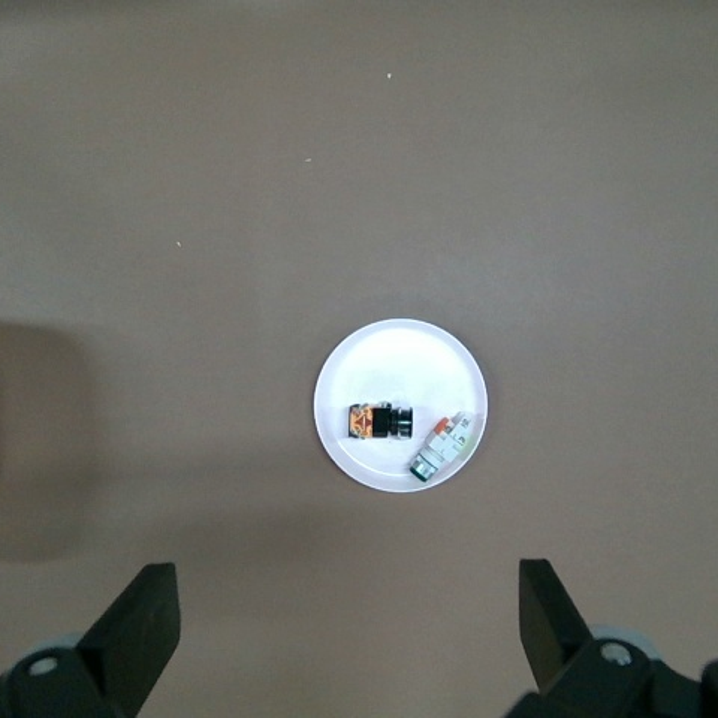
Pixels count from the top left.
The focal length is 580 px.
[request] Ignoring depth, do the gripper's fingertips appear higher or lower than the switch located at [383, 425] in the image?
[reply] lower
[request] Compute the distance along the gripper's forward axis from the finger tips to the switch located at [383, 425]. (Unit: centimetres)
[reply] 43.6 centimetres
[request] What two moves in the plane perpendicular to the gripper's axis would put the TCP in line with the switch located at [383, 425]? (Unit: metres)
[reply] 0.012 metres to the right, 0.058 metres down
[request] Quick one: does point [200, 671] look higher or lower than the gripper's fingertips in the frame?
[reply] lower
